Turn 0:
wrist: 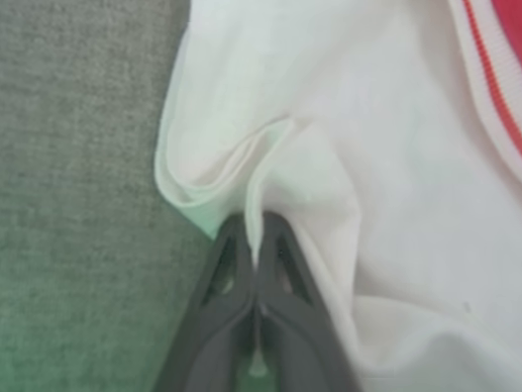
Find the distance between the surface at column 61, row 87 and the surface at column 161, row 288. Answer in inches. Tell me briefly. Estimated: 1.7 in.
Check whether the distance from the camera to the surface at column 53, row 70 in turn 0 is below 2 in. No
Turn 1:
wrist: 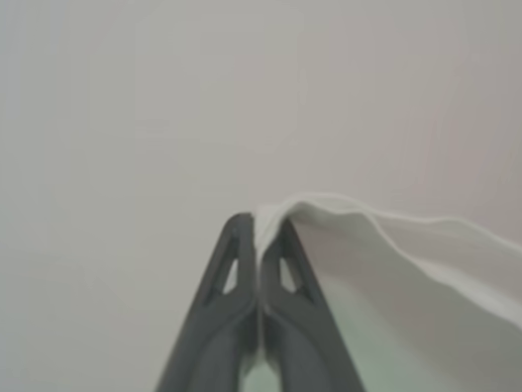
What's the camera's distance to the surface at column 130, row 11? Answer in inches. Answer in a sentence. It's 14.7 in away.
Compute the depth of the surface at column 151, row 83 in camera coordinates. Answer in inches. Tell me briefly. Roughly 15.2 in from the viewpoint.
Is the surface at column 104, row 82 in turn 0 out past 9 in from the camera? No
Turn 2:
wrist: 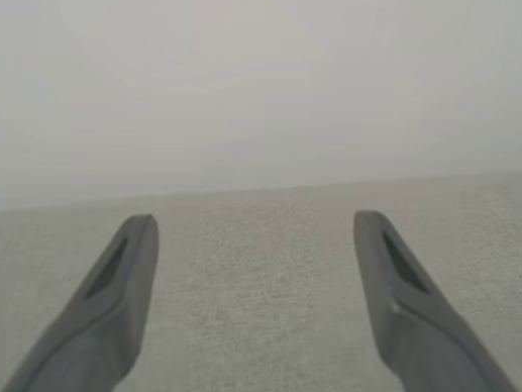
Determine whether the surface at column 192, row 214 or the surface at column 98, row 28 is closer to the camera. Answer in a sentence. The surface at column 192, row 214 is closer to the camera.
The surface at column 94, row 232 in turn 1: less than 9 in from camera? No
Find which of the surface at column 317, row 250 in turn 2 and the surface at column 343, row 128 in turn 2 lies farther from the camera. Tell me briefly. The surface at column 343, row 128 in turn 2.
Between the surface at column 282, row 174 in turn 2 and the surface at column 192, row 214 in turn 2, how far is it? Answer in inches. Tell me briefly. Approximately 10.7 in.
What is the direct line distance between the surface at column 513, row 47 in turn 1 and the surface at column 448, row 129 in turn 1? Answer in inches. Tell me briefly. Around 3.0 in, point to point.
